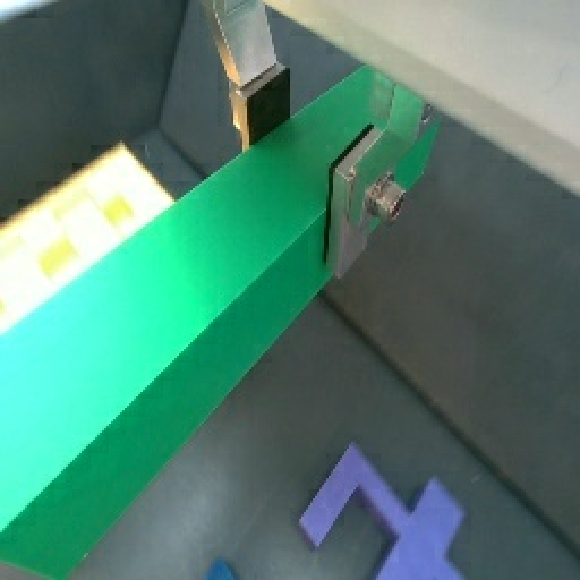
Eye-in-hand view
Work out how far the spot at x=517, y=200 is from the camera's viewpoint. 0.307 meters
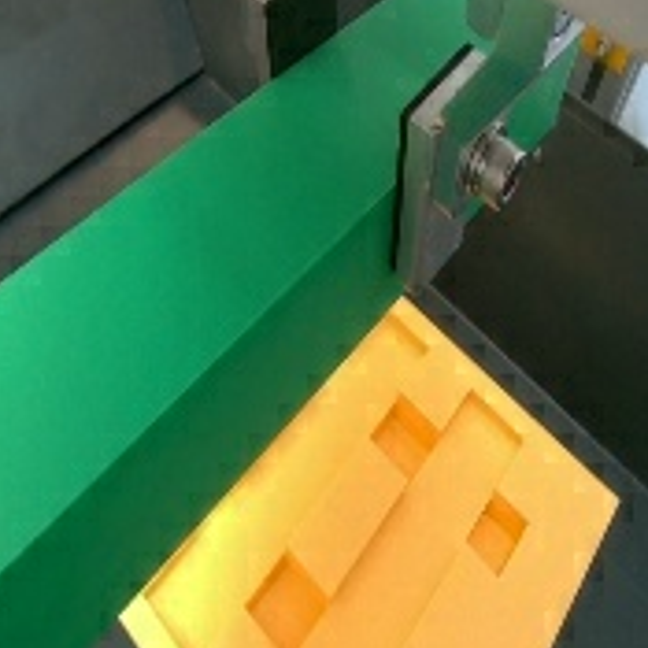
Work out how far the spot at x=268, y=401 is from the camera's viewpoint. 0.117 meters
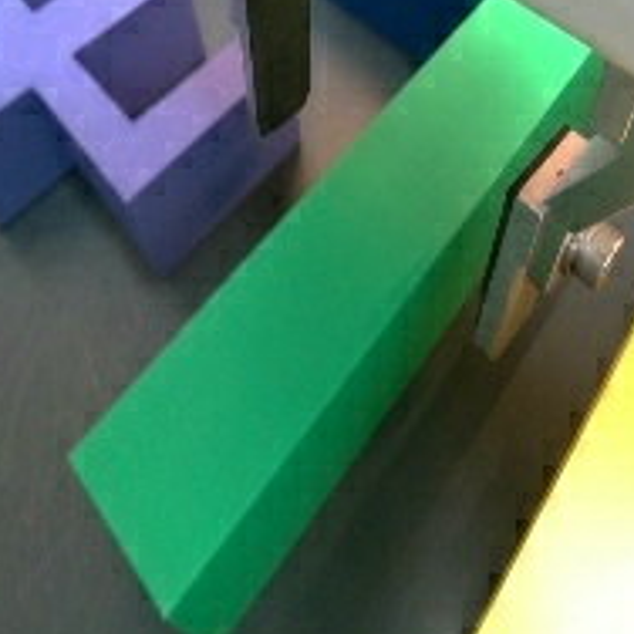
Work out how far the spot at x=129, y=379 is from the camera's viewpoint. 0.169 meters
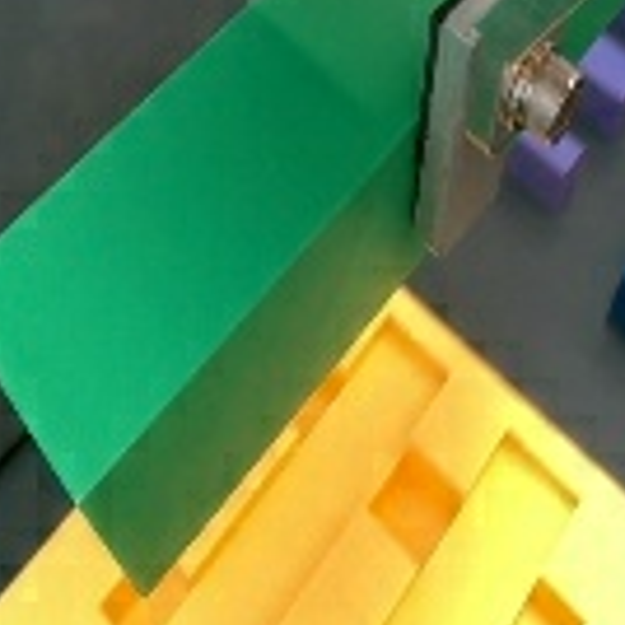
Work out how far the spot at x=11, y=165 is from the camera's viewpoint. 0.400 meters
